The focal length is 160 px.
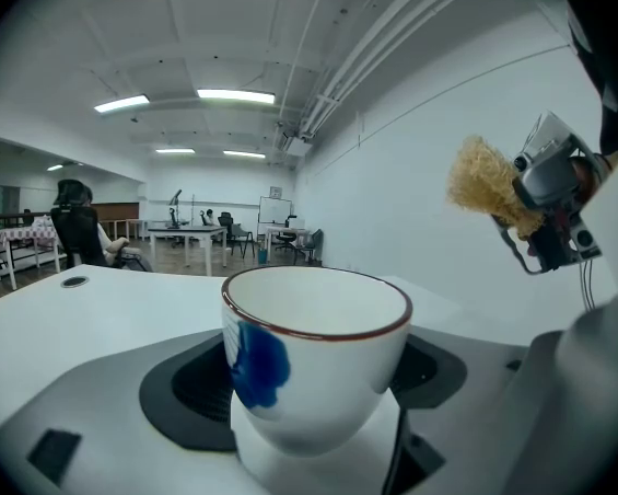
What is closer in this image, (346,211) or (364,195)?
(364,195)

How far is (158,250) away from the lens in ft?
11.12

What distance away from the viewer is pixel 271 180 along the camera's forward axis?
5.64 m

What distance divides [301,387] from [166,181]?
7.00 metres

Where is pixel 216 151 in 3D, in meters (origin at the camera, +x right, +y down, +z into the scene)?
(-3.116, -3.217, 4.645)

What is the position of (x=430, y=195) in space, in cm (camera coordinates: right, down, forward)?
(102.0, -43.5, 117.5)

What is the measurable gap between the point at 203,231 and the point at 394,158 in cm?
230.5

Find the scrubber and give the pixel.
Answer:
(486,183)

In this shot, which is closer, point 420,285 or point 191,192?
point 420,285

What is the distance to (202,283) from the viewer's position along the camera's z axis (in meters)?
0.29

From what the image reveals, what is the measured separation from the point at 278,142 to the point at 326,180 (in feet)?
7.33

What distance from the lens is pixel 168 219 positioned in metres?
4.69

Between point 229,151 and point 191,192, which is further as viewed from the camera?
point 191,192

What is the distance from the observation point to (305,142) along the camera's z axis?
3.54 metres

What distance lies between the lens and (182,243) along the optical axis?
14.758 ft

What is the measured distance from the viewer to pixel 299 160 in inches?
210.40

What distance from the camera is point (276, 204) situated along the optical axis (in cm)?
560.4

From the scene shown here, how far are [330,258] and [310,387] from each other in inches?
113.60
